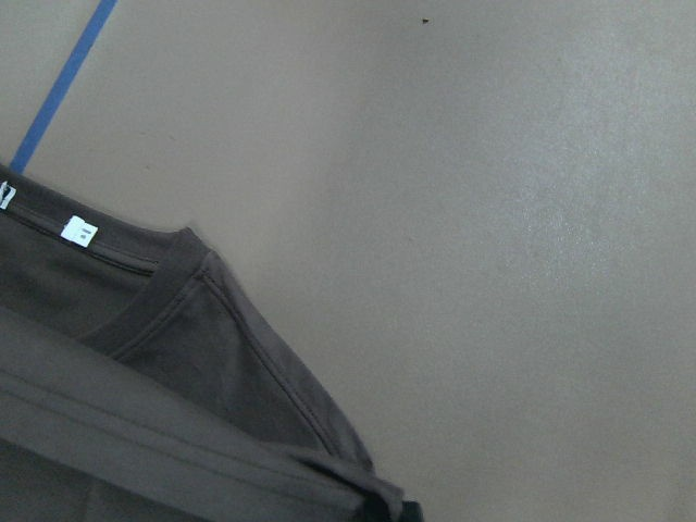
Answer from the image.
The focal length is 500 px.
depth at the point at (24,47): 12 inches
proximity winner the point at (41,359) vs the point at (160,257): The point at (41,359)
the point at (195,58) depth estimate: 12 inches
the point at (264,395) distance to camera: 10 inches
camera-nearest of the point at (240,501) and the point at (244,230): The point at (240,501)
